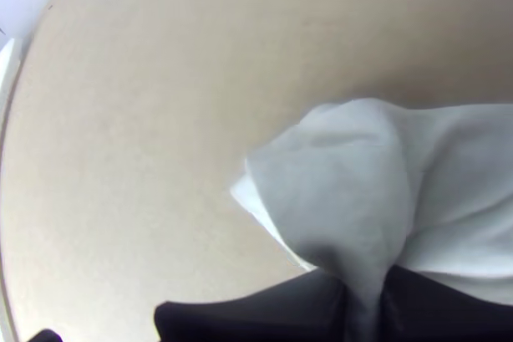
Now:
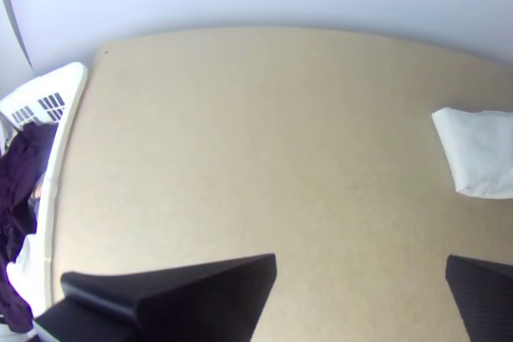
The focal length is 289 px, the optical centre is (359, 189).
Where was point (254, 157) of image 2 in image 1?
hidden
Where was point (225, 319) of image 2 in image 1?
on the gripper
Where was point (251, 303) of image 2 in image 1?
on the gripper
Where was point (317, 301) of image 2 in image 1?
out of view
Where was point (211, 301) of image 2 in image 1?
on the gripper
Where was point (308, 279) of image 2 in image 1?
out of view
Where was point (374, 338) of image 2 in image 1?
out of view
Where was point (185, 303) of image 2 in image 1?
on the gripper
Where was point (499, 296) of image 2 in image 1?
on the gripper
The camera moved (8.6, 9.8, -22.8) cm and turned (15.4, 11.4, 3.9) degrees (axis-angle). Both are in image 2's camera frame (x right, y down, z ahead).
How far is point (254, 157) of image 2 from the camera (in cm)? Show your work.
Match in image 1: hidden, so can't triangulate
Estimated depth ≈ 33.7 cm
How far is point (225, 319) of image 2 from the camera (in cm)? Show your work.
Match in image 1: it moves with the camera, so can't triangulate
Estimated depth ≈ 6.9 cm
